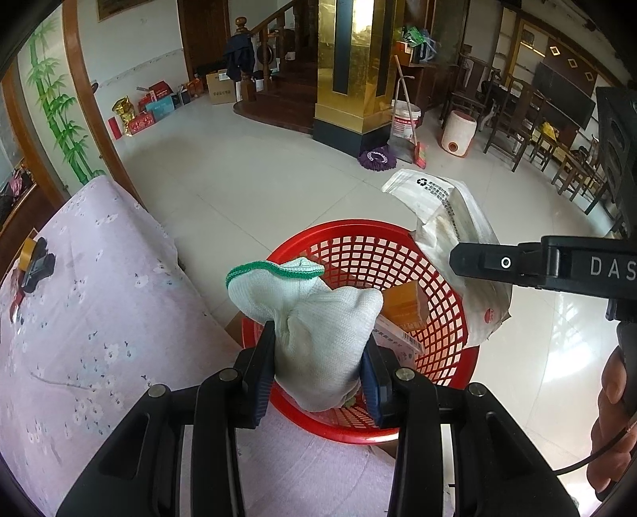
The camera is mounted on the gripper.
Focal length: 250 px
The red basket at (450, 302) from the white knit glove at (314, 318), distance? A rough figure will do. 18 cm
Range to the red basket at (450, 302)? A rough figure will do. 22 cm
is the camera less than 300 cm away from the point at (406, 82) yes
